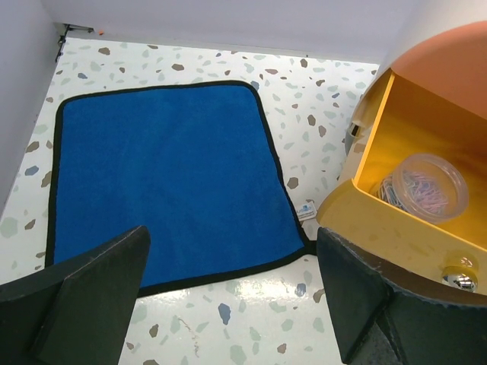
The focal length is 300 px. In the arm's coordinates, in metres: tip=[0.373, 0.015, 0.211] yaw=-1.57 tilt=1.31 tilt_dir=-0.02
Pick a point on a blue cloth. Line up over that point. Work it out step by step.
Blue cloth: pixel (175, 161)
Going straight down, the gripper lands at: (221, 289)
Gap right in the image ≈ -0.066 m
Gap up in the image ≈ 0.156 m
Image right, in the arm's axes = (cos(yaw), sin(yaw)) = (cos(-1.57), sin(-1.57)) = (0.001, -1.000)
Image up, in the arm's axes = (-sin(yaw), cos(yaw)) = (1.000, 0.001)
Move = gap right * image right + gap up * image up = -0.066 * (0.001, -1.000) + 0.156 * (1.000, 0.001) = (0.156, 0.066) m
Target = tip + move = (0.373, 0.015) + (0.156, 0.066) = (0.529, 0.081) m
Distance to move = sqrt(0.156^2 + 0.066^2) = 0.169 m
Already lined up (within 0.02 m)? 0.169 >= 0.02, so no
